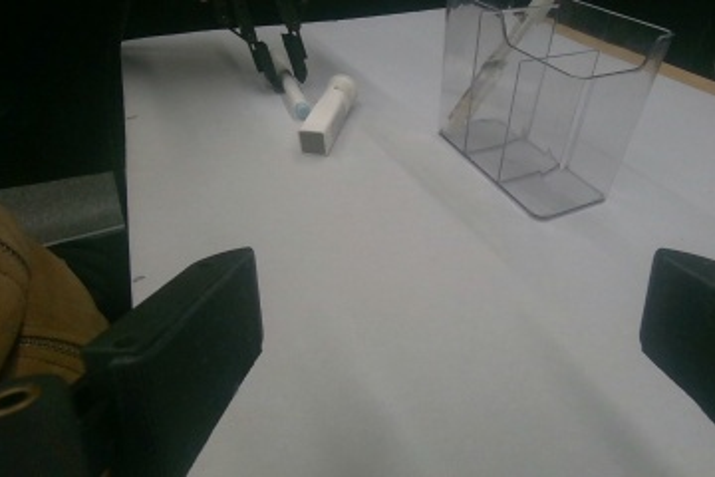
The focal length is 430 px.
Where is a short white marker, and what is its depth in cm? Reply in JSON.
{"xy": [324, 122], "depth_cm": 30.6}
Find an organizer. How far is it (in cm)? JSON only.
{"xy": [549, 90], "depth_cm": 21.8}
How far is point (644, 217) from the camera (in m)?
0.267
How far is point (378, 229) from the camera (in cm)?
24.9
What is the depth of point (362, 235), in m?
0.245
